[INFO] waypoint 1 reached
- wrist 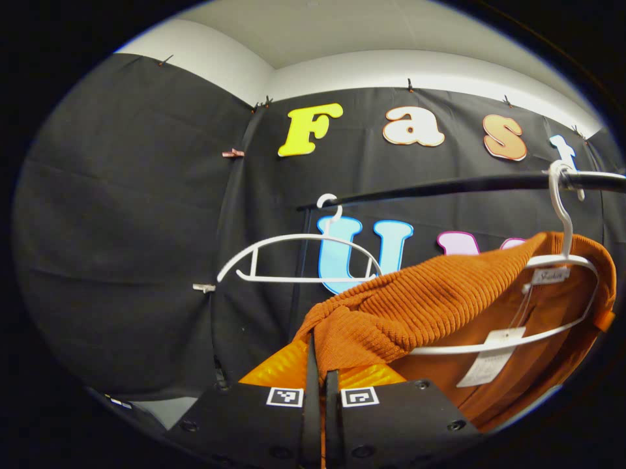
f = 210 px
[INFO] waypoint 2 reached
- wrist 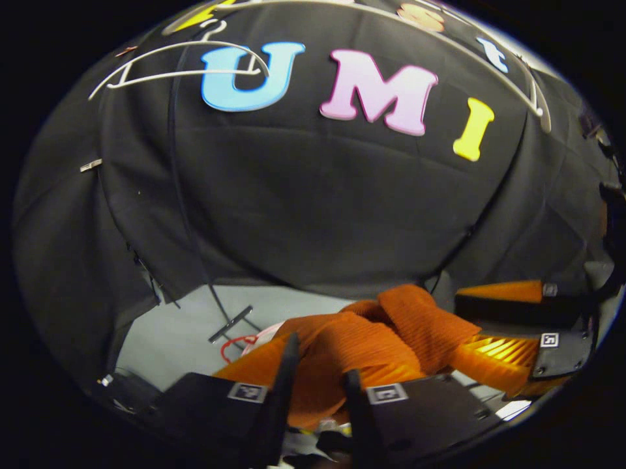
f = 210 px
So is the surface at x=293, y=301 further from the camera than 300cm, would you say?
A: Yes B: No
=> B
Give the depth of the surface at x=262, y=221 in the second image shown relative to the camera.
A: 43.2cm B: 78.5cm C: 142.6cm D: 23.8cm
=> B
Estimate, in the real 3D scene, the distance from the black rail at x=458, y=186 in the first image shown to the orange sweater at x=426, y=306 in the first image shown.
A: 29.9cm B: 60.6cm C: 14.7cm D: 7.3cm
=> C
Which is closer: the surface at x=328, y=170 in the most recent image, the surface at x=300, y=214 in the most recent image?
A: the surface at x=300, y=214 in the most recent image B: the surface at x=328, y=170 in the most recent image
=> B
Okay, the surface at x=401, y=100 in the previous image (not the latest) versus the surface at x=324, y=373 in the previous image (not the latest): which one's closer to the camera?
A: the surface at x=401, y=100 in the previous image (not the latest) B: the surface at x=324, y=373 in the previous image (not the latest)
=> B
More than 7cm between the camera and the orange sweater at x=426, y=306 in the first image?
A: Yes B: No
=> A
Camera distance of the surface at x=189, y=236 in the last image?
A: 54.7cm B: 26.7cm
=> A
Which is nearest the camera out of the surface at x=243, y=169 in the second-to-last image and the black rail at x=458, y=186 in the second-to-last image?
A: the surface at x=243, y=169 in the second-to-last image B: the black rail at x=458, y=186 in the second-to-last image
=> B
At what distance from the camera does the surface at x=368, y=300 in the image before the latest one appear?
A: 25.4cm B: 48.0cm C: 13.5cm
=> C
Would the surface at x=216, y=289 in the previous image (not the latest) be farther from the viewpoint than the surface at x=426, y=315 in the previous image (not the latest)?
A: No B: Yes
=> B
